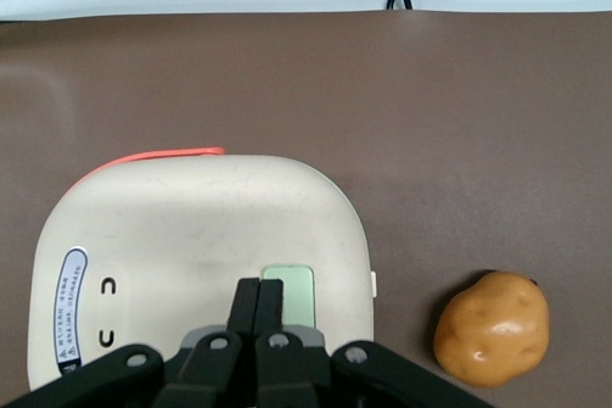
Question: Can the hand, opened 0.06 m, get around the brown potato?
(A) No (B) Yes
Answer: A

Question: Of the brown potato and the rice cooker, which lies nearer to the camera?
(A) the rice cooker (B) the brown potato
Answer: A

